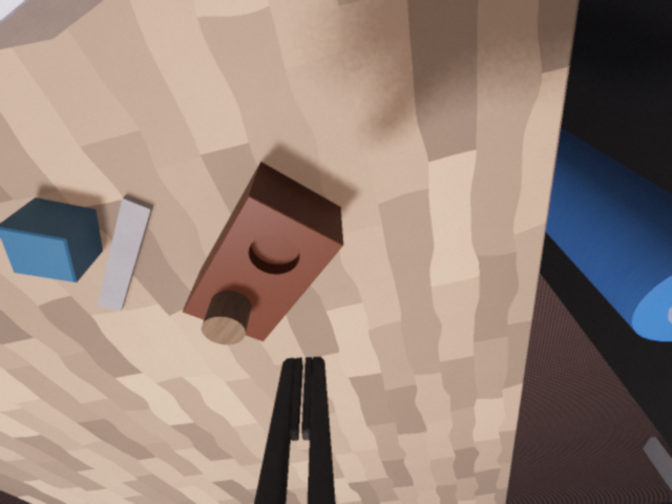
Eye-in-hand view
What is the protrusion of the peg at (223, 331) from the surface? 20 millimetres
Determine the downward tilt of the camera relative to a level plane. 52 degrees
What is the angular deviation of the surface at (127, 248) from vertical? 90 degrees
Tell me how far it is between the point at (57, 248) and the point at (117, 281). 56 millimetres
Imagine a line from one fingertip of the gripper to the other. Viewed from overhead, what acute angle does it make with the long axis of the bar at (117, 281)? 59 degrees
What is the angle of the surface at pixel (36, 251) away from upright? 90 degrees
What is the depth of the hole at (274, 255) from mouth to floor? 9 millimetres
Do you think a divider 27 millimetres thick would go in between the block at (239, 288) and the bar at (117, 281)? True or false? true
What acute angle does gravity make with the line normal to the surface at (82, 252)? 90 degrees
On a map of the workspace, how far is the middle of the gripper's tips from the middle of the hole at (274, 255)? 26 millimetres
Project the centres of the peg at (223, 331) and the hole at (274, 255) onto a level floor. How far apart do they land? 47 millimetres
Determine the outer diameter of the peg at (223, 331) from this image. 23 millimetres
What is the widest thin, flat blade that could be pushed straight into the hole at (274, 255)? 27 millimetres
